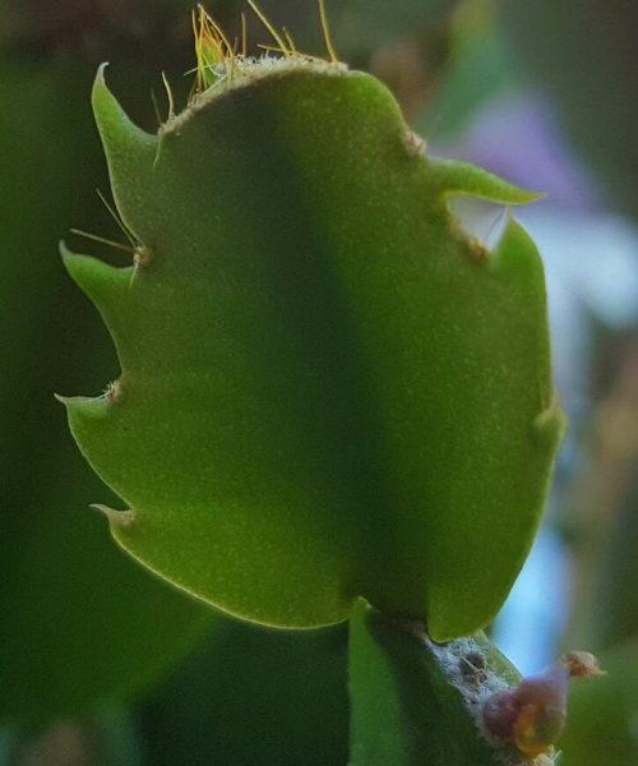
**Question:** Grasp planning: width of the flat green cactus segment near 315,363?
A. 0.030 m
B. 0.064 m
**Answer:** A

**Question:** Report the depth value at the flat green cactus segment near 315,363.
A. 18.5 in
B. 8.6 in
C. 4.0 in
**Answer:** C

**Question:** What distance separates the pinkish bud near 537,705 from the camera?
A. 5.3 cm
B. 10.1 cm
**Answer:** B

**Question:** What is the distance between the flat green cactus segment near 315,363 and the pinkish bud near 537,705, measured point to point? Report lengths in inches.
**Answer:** 1.0 in

